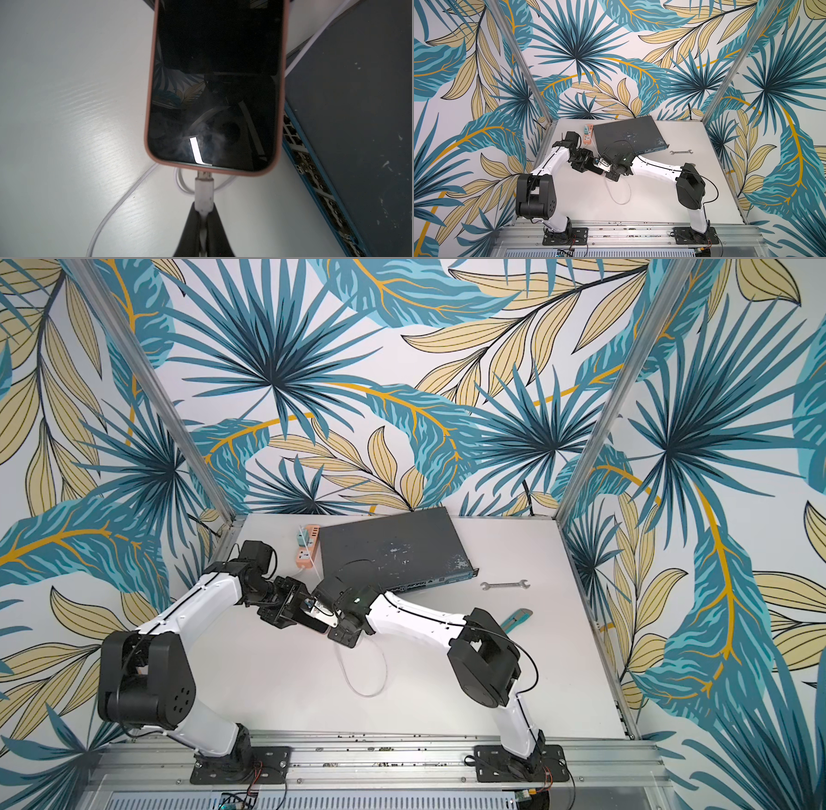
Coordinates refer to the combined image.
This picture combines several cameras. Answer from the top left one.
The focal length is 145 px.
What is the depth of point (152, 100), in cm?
8.2
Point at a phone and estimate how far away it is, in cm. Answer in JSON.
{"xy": [213, 89], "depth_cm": 7.8}
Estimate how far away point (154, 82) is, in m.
0.082
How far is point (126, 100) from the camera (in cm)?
16.0
